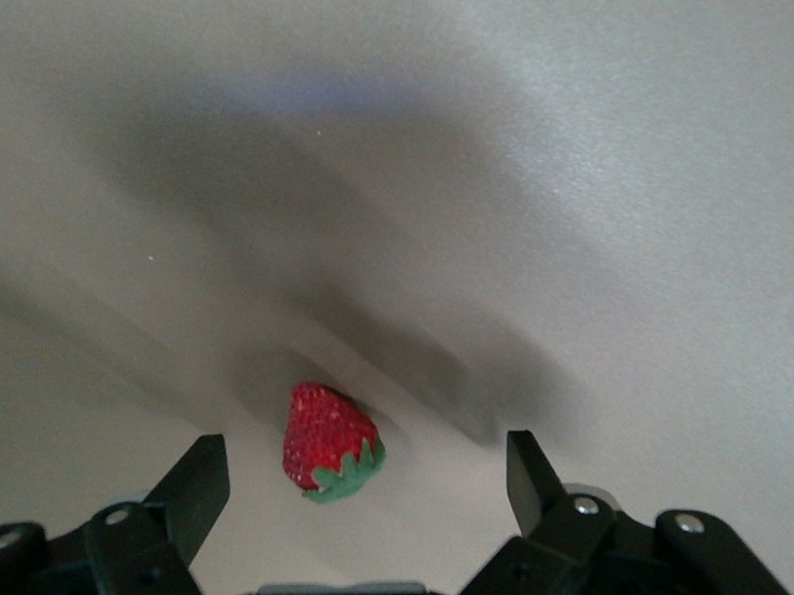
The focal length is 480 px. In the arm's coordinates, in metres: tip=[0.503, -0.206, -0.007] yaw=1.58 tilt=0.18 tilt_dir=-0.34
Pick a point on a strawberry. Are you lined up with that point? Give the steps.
Strawberry: at (335, 451)
Spot straight below the gripper: (368, 474)
Error right in the picture ~ -0.008 m
Error up in the picture ~ 0.017 m
Picture right, in the arm's axes = (cos(yaw), sin(yaw)) = (cos(1.58), sin(1.58)) = (-0.009, 1.000)
Picture up, in the arm's axes = (-sin(yaw), cos(yaw)) = (-1.000, -0.009)
Move = error right * picture right + error up * picture up = -0.008 * (-0.009, 1.000) + 0.017 * (-1.000, -0.009) = (-0.017, -0.008) m
Goal = tip + move = (0.503, -0.206) + (-0.017, -0.008) = (0.486, -0.214) m
Length of the move = sqrt((-0.017)**2 + (-0.008)**2) = 0.019 m
Lined up (within 0.02 m)? 0.019 < 0.02, so yes
